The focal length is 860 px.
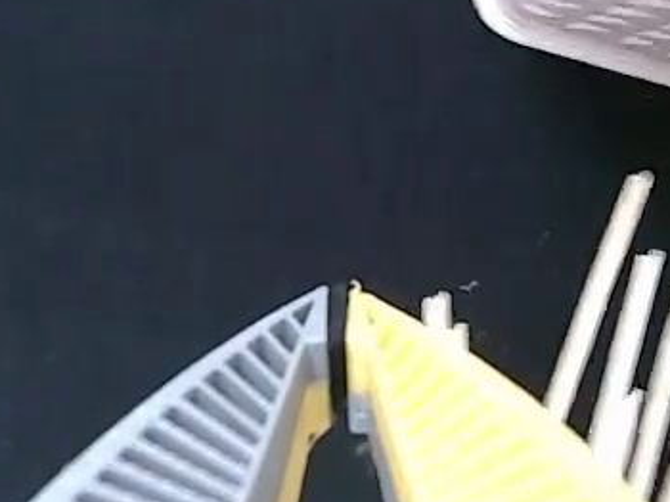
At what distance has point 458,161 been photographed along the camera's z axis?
0.279m

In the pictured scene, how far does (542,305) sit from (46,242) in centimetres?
15.8

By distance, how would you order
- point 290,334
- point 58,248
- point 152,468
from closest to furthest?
1. point 152,468
2. point 290,334
3. point 58,248

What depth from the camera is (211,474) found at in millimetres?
98

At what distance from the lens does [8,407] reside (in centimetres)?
27.6

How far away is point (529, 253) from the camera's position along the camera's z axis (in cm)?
28.2

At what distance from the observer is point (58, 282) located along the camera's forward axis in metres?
0.274

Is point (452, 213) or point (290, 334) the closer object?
point (290, 334)

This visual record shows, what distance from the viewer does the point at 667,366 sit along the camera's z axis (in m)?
0.290

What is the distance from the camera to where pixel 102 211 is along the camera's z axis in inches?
10.76

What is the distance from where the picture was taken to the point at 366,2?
273mm

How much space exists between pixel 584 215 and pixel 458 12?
79 millimetres

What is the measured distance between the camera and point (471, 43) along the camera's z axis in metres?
0.276

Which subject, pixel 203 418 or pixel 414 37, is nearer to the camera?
pixel 203 418

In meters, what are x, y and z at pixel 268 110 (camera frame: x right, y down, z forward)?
(-0.021, -0.045, 0.274)

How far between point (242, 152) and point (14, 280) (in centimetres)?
7.8

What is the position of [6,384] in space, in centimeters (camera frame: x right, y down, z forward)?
(-9.9, 4.0, 27.5)

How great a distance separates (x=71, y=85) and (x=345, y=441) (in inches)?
5.52

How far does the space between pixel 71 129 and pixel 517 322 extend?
154 mm

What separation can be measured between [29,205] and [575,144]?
174mm

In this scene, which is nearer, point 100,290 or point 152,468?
point 152,468

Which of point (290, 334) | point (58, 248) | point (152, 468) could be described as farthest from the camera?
point (58, 248)

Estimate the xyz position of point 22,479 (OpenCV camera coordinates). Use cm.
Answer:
(-9.4, 6.9, 27.8)
